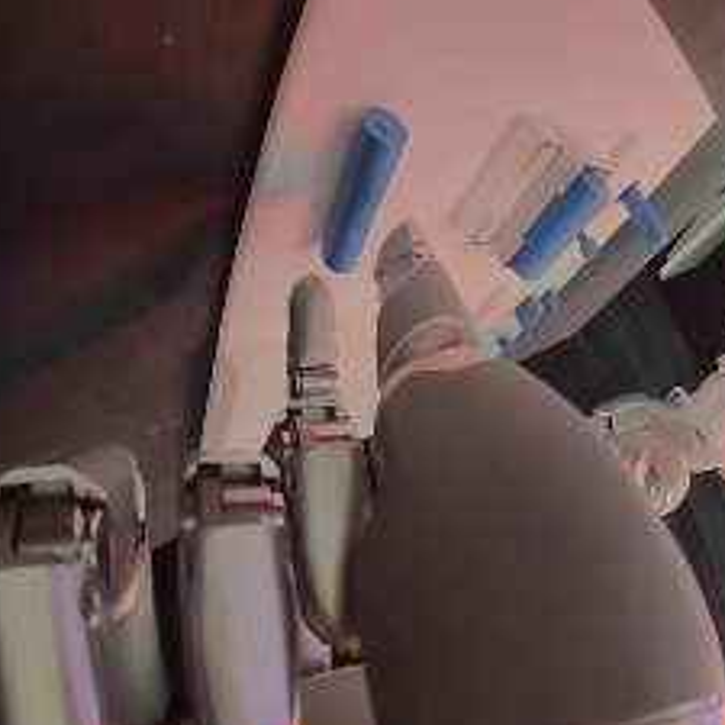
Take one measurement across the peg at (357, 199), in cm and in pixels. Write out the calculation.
Physical size ≈ 4.9 cm
Edges: (331, 270), (389, 113)
Apparent size = √((389 − 331)² + (270 − 113)²) = 167 px
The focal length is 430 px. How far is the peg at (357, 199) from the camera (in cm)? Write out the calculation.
Distance = focal length × physical size ÷ apparent size = 430 × 4.9 ÷ 167 = 12.6 cm
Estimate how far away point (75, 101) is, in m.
0.068
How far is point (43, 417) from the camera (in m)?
0.132
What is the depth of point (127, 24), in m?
0.064
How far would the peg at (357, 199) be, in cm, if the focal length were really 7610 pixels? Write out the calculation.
Distance = focal length × physical size ÷ apparent size = 7610 × 4.9 ÷ 167 = 223.3 cm
